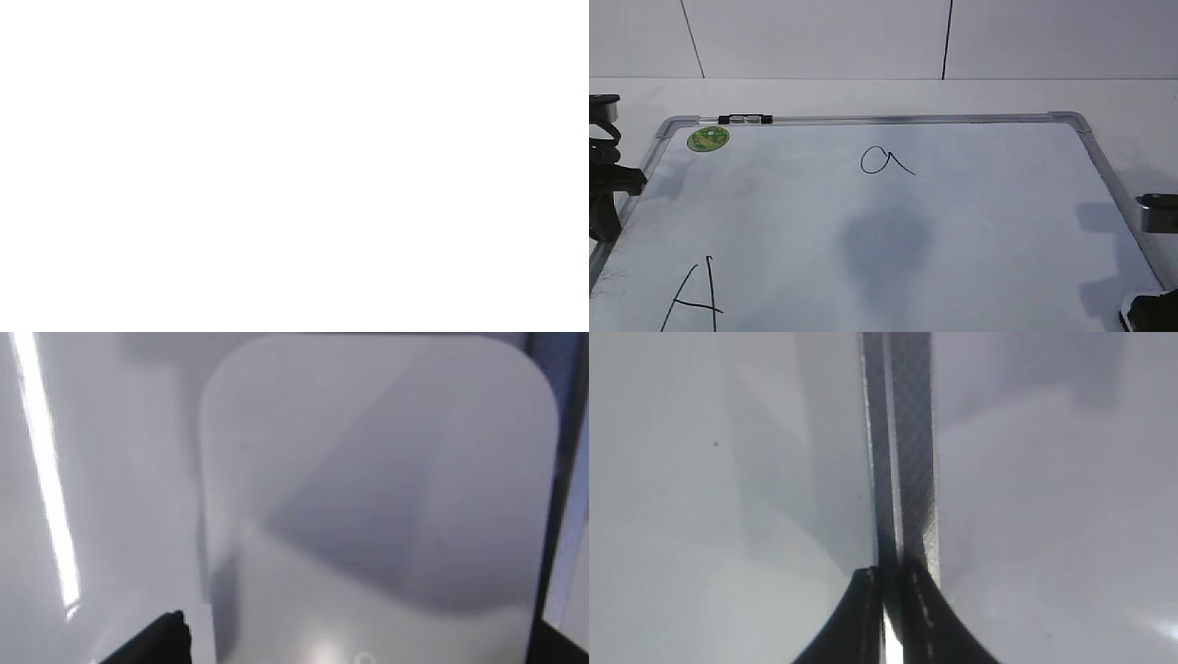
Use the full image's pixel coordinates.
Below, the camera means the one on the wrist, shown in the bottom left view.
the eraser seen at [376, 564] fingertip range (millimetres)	33
